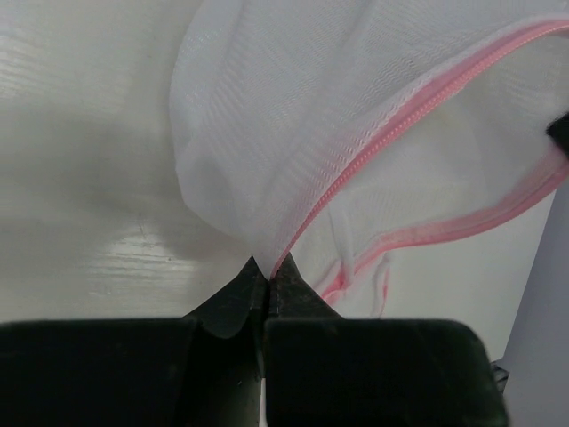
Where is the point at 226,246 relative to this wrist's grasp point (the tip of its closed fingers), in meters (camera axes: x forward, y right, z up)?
(0.058, -0.030, -0.001)

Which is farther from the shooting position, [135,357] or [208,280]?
[208,280]

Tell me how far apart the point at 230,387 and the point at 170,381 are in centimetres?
2.6

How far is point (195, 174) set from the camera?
0.548 feet

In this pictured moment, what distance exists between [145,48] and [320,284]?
184 mm

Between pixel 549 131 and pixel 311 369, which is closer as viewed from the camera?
pixel 311 369

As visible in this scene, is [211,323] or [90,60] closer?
[211,323]

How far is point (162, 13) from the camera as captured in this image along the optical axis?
0.515 feet

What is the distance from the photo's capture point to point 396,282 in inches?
13.19

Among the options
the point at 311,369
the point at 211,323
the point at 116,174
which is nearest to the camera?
the point at 311,369

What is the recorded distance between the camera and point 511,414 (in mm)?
645

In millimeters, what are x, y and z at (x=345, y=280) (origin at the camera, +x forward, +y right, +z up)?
(271, 45, -48)

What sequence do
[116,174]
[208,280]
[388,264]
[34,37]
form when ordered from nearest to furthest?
[34,37] < [116,174] < [208,280] < [388,264]

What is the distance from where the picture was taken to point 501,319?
564mm

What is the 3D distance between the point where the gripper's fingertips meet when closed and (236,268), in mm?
73

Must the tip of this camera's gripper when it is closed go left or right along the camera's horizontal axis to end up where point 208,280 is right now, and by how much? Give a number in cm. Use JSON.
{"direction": "left", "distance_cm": 4.1}

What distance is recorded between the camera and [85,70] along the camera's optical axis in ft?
0.474

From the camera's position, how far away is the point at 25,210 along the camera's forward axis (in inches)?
5.64

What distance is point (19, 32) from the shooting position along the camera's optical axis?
5.09 inches

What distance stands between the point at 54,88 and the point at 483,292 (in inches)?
20.87

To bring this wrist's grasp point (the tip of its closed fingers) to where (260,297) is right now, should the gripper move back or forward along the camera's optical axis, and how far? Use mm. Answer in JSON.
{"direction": "back", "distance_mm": 58}

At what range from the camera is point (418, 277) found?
1.183ft

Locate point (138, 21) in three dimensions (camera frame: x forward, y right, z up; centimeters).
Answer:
(15.2, -6.6, 8.7)

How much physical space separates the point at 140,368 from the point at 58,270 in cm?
15.5

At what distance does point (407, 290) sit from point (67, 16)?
0.338 meters

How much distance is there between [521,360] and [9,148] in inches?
31.45

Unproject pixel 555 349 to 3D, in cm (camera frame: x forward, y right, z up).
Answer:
(60.5, 47.2, -22.9)
